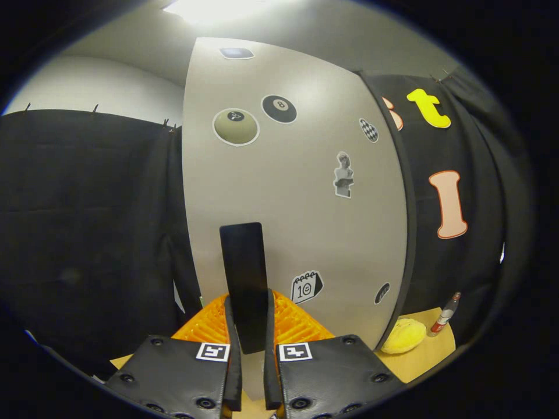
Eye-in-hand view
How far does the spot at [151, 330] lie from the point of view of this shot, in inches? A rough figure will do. 24in.
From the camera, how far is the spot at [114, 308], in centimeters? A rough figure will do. It's roughly 52cm from the lens.
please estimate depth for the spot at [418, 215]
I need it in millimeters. It's 585mm away.
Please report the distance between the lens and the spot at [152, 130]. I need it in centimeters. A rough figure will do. About 85cm.
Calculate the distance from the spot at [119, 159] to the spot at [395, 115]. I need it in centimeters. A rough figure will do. Best guess: 131cm.
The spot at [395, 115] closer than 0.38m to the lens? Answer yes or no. No
